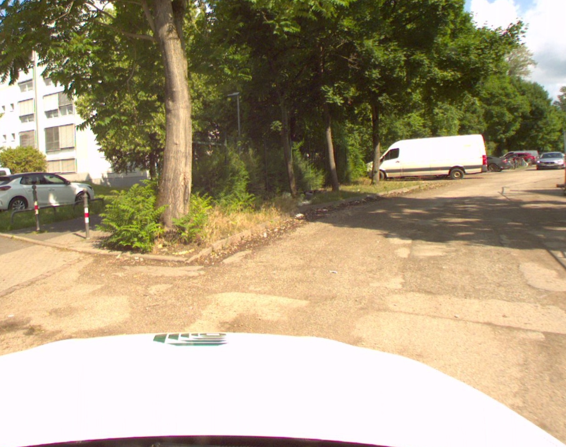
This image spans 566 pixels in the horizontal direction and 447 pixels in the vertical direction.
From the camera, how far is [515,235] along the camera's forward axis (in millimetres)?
9110

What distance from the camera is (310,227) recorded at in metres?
10.3

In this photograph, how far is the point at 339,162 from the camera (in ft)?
85.9

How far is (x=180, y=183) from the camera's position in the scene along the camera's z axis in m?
7.89

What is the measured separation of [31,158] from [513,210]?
1338 inches

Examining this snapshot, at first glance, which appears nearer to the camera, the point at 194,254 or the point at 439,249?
the point at 194,254

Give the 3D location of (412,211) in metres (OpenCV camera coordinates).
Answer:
(3.20, -0.38, 12.90)

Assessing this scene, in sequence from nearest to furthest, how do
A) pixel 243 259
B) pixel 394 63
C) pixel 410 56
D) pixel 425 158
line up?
pixel 243 259 → pixel 394 63 → pixel 410 56 → pixel 425 158

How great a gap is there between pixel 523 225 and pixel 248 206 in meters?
5.57

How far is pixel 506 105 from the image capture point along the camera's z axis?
52.3 meters

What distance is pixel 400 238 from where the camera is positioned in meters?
8.98

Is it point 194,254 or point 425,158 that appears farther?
point 425,158

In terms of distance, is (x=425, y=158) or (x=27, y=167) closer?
(x=425, y=158)

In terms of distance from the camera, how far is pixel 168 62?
7458mm

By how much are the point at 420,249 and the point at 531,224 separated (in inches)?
140

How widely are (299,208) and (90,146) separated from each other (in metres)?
29.2

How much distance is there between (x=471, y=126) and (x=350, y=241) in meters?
47.0

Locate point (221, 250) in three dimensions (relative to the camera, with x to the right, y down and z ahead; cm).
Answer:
(-109, 45, 769)

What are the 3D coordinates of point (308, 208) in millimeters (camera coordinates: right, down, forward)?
(613, -450, 13622)

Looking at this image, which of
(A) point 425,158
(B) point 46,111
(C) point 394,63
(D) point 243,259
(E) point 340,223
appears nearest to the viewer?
(D) point 243,259

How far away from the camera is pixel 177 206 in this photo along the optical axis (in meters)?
7.94

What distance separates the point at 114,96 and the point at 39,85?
3703 cm

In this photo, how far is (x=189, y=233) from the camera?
7.75 m
